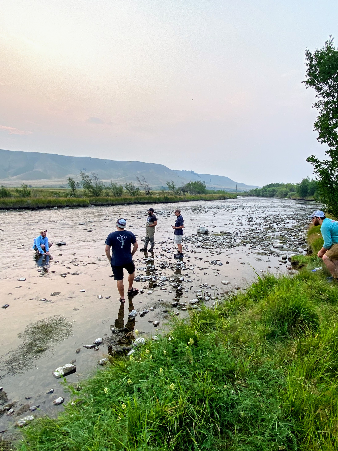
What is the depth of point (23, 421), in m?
3.818
